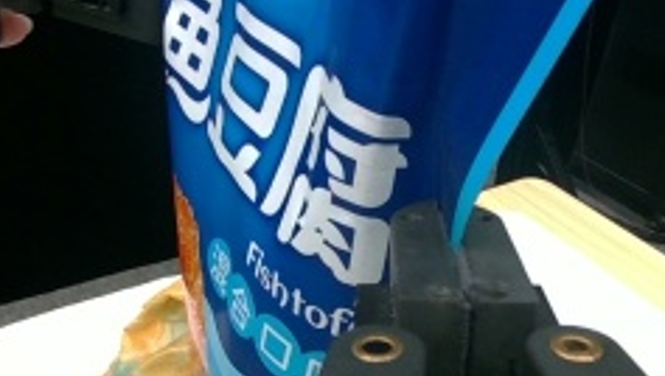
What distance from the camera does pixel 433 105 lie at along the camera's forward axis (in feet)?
0.316

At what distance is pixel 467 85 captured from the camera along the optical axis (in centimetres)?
8.9

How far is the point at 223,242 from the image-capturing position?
0.581ft

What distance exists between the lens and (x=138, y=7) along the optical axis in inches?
7.87

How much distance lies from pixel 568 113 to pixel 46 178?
123.4cm

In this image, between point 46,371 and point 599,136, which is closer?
point 46,371

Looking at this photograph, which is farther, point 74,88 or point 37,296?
point 37,296

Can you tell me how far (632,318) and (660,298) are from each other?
0.176 feet

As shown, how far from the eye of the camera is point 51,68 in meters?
0.937

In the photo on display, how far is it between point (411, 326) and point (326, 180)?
0.050 meters

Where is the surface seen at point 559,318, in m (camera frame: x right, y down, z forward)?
(0.176, 0.101, 0.453)

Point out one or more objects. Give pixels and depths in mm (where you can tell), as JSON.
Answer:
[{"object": "blue bag", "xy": [354, 46], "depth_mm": 101}, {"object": "yellow bag", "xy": [147, 354]}]

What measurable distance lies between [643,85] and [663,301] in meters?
1.165

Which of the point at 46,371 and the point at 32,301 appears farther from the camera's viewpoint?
the point at 32,301

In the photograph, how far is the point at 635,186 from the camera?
1602mm

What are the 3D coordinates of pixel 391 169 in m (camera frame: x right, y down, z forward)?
(0.011, -0.003, 0.106)

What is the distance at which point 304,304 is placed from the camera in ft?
0.481

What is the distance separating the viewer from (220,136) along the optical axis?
0.168 m
